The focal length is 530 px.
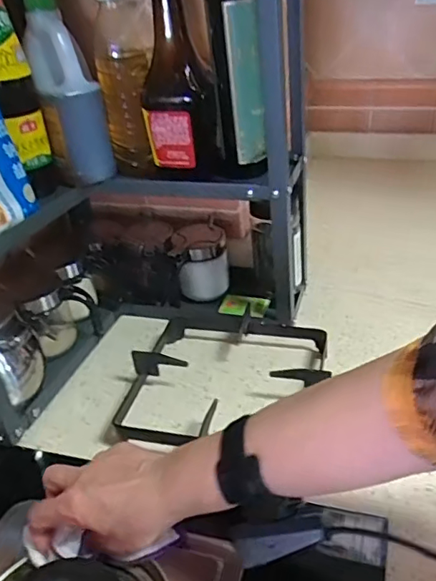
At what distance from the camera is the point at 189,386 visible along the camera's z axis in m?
0.645

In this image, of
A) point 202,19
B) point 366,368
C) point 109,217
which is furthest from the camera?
point 109,217

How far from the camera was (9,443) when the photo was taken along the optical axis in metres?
0.583

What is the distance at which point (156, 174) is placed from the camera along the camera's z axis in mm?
717

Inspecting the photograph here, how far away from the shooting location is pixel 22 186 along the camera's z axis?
0.587 meters

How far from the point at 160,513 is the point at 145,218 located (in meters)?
0.520

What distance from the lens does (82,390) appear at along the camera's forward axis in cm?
66.6

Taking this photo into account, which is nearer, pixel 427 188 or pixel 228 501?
pixel 228 501

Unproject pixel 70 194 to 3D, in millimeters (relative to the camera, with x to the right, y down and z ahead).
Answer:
(-197, -129, 725)

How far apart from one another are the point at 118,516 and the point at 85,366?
0.314 m

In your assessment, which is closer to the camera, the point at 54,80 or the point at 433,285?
the point at 54,80

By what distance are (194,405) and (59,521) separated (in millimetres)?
213

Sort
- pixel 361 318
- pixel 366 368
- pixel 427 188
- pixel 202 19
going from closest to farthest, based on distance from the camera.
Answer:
pixel 366 368 → pixel 202 19 → pixel 361 318 → pixel 427 188

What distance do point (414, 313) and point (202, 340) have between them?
29.1cm

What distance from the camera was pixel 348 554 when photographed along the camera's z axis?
0.436 meters

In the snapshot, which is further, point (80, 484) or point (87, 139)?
point (87, 139)

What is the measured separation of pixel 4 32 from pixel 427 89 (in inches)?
36.31

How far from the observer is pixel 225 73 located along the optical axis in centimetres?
63.4

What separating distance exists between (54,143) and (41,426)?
1.146 feet

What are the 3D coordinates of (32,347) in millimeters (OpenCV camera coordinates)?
(-214, 66, 634)

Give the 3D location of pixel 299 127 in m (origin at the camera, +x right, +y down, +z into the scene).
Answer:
(0.110, -0.219, 0.700)

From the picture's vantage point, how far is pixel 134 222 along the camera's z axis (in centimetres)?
83.0

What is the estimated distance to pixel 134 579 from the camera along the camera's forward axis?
45.1 centimetres
